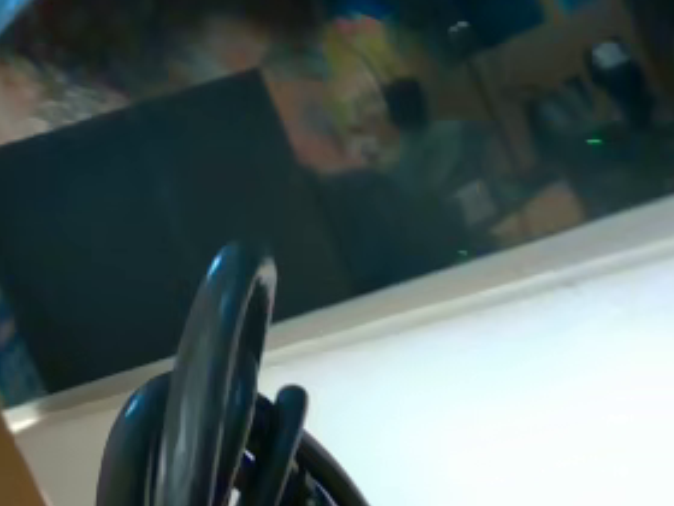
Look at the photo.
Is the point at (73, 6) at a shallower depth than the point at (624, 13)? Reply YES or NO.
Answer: NO
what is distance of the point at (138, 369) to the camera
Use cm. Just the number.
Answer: 102.1
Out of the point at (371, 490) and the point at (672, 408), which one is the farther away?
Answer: point at (371, 490)
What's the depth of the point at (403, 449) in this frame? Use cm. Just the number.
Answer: 73.3
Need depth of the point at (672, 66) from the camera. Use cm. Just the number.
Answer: 84.3
